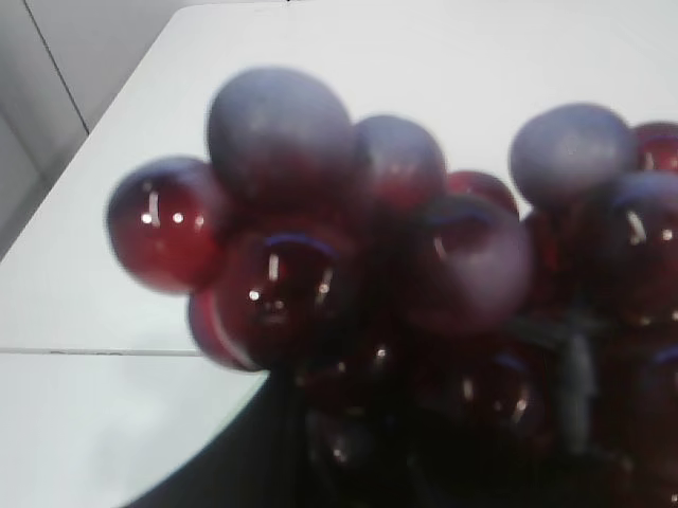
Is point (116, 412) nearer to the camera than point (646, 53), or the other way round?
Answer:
Point (116, 412)
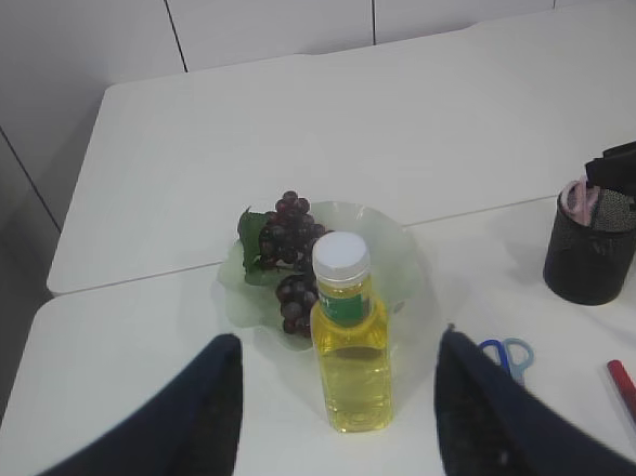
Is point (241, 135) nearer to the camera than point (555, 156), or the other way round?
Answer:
Point (555, 156)
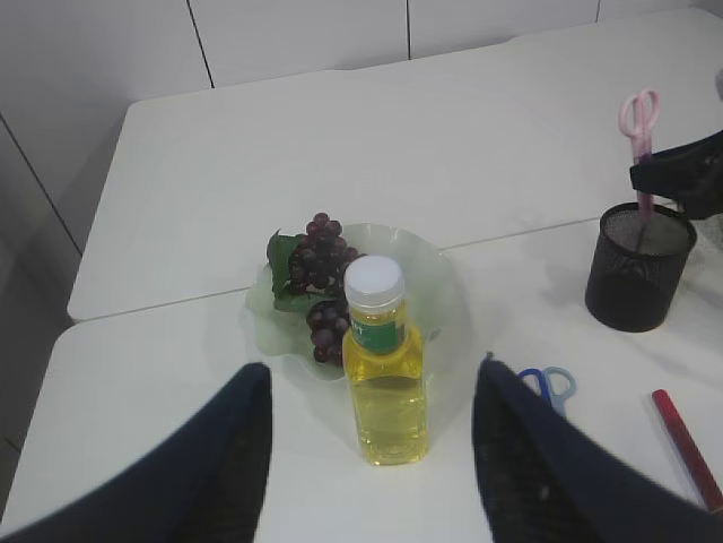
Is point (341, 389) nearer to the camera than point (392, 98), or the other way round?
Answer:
Point (341, 389)
